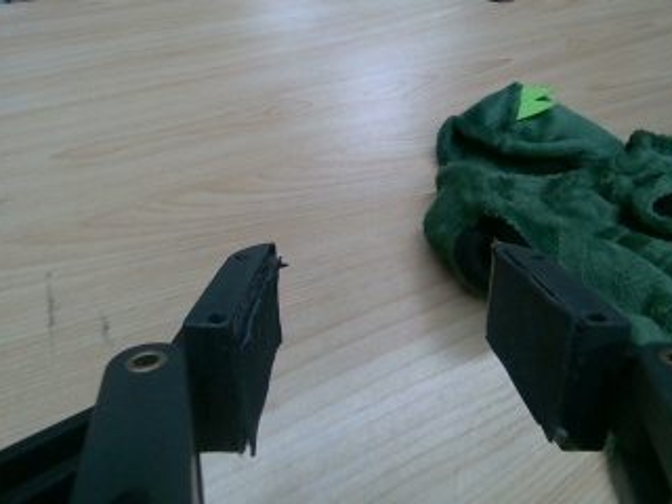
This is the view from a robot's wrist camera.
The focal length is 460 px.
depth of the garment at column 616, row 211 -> The camera is 0.238 meters from the garment at column 616, row 211.
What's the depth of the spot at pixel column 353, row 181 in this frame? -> Its depth is about 0.263 meters.
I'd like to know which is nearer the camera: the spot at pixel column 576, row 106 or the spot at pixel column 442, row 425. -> the spot at pixel column 442, row 425
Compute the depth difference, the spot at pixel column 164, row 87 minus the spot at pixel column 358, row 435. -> The spot at pixel column 164, row 87 sits 0.117 meters further back.
